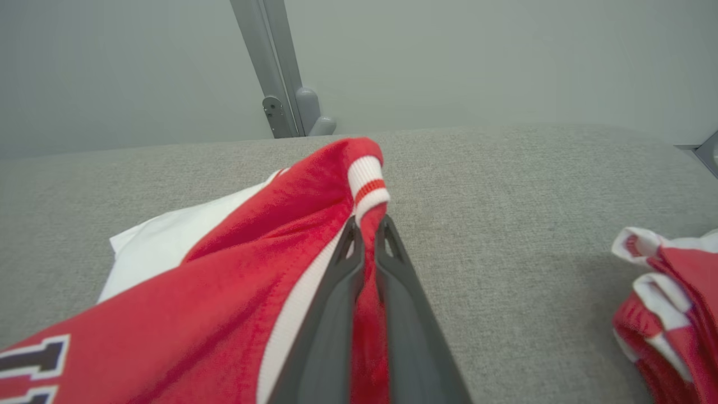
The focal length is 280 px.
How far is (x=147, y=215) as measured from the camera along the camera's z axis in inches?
7.55

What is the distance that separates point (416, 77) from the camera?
49.6cm

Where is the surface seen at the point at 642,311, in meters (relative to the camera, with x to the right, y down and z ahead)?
(0.115, 0.045, 0.106)

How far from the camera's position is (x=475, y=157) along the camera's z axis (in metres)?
0.22

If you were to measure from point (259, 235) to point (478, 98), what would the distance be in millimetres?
528

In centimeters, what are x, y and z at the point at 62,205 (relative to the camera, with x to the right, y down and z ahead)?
(-22.7, 0.3, 20.3)

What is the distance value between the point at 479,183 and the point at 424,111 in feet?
1.28

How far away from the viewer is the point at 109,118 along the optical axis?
20.56 inches

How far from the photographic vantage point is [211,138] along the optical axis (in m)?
0.57

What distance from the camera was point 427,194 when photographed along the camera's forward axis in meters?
0.20

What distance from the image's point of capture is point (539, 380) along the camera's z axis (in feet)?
0.41

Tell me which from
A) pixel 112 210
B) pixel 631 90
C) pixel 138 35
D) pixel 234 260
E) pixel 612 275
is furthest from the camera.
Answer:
pixel 631 90

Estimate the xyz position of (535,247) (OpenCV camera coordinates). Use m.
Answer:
(0.108, 0.028, 0.167)

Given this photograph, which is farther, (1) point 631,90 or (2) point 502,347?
(1) point 631,90

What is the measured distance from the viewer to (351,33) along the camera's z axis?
0.44 meters

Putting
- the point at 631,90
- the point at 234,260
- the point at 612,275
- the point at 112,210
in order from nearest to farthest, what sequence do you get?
the point at 234,260 < the point at 612,275 < the point at 112,210 < the point at 631,90

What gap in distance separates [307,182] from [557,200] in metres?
0.17

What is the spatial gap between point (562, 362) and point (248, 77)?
0.54m

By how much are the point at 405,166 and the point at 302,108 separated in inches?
14.91

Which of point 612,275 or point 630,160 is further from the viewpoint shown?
point 630,160

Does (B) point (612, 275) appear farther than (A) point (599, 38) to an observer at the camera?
No

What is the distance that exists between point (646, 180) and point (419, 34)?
0.36 meters

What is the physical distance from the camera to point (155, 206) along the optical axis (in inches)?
7.78
